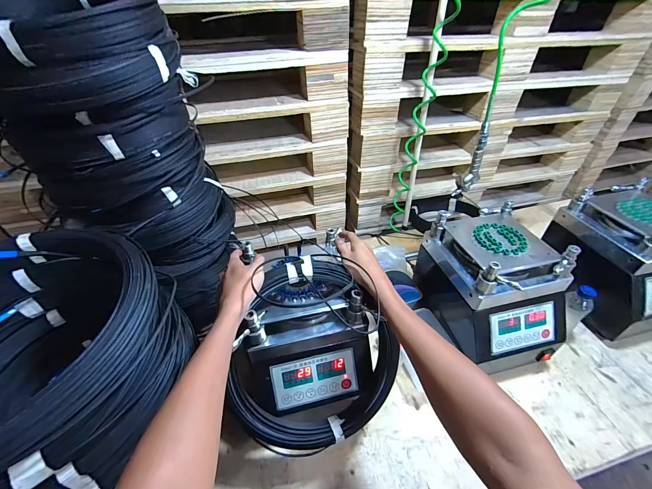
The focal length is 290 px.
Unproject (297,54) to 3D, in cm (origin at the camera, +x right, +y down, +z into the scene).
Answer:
(-7.5, -50.6, 76.0)

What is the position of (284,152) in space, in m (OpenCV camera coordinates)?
(-0.131, -0.292, 0.901)

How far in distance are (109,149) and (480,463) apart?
678 millimetres

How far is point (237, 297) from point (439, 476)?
0.502 metres

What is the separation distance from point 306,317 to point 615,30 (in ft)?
4.350

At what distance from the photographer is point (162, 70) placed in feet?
1.627

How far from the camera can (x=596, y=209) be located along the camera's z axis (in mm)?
720

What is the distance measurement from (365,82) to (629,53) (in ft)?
3.049

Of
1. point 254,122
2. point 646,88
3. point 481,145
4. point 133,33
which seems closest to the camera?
point 133,33

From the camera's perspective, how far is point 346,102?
864 millimetres

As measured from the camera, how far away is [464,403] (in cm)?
30.6

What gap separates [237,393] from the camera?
18.25 inches

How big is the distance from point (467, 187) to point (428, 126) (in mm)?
343

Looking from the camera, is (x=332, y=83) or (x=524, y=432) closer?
(x=524, y=432)

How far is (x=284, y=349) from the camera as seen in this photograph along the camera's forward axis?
50.8 cm

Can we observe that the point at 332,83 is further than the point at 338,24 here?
Yes

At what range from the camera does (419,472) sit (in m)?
0.534

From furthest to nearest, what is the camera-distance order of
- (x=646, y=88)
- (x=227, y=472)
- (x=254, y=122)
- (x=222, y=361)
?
(x=646, y=88)
(x=254, y=122)
(x=227, y=472)
(x=222, y=361)

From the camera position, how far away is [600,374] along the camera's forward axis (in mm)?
670

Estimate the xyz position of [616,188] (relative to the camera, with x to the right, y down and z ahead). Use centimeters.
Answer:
(80.7, -15.4, 79.2)

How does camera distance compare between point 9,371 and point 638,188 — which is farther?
point 638,188

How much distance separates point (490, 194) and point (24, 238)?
149.6 cm

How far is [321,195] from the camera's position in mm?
1036
